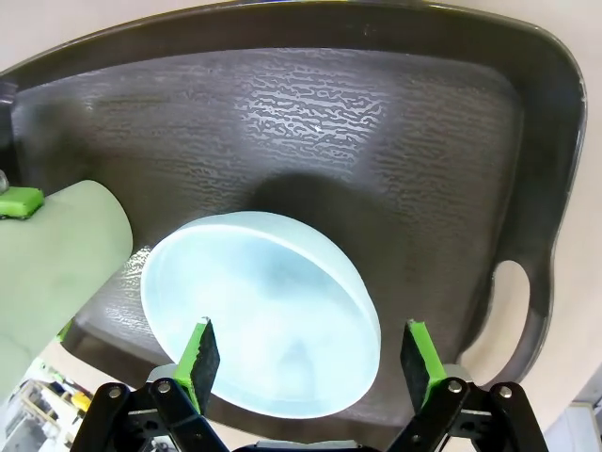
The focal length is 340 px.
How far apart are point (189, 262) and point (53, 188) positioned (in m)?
0.156

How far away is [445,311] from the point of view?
17.4 cm

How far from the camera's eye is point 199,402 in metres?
0.106

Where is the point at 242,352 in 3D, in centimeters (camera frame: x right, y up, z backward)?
(-3.2, -6.3, -17.3)

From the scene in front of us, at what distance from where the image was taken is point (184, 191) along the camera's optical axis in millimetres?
180

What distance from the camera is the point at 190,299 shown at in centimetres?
16.8

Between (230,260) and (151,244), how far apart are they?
0.076 metres

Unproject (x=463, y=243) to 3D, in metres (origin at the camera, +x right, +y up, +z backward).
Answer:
(0.078, -0.005, -0.153)

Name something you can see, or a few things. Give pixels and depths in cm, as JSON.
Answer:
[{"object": "light blue bowl", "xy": [258, 311], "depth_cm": 17.1}]

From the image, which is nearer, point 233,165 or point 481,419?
point 481,419

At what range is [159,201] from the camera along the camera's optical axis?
0.189 m

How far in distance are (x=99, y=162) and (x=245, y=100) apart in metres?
0.113

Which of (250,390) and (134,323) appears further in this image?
(134,323)

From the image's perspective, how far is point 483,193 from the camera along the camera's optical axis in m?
0.140

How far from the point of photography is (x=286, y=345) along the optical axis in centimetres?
17.1

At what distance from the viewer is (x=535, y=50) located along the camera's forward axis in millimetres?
89

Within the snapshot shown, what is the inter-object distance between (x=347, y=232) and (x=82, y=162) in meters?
0.178

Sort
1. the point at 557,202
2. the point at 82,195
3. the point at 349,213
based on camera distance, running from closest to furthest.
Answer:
the point at 557,202 < the point at 349,213 < the point at 82,195
